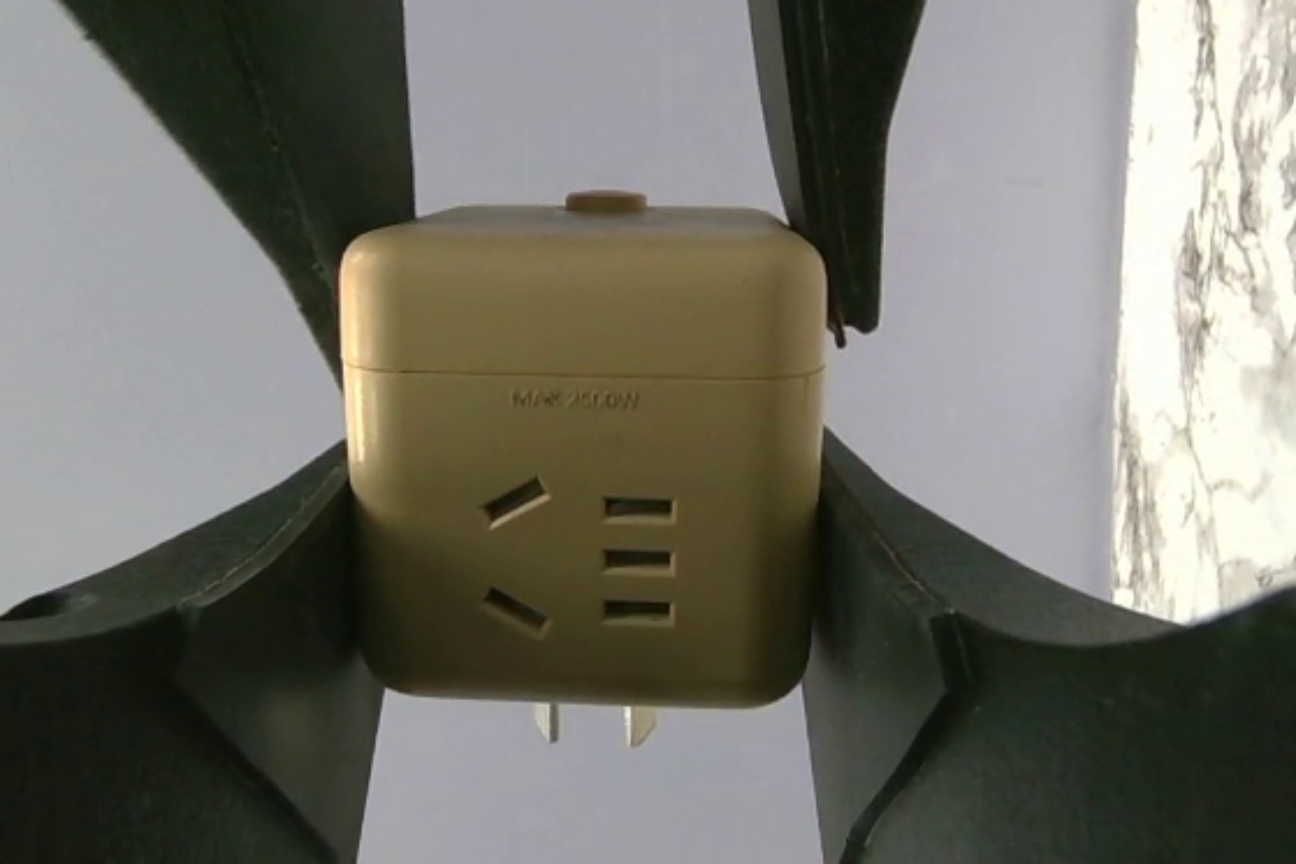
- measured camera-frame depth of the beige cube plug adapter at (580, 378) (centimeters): 10
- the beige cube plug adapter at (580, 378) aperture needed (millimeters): 55
